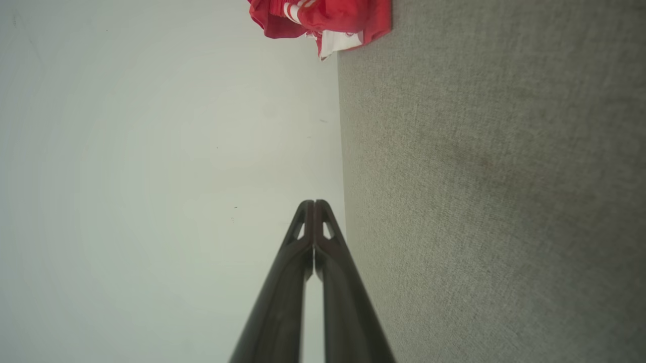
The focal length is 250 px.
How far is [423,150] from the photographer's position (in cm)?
14.9

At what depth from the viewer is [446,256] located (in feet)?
0.446

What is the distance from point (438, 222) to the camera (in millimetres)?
141

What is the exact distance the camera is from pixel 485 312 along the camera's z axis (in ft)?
0.360
